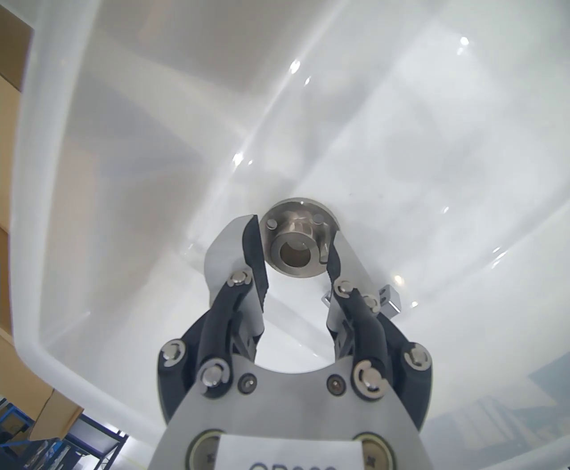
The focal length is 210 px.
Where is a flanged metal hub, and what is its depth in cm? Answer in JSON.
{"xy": [307, 217], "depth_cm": 12.9}
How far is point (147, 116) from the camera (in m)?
0.123
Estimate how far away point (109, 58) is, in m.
0.111
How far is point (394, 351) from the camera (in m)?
0.073
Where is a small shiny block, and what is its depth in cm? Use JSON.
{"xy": [387, 304], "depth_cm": 13.5}
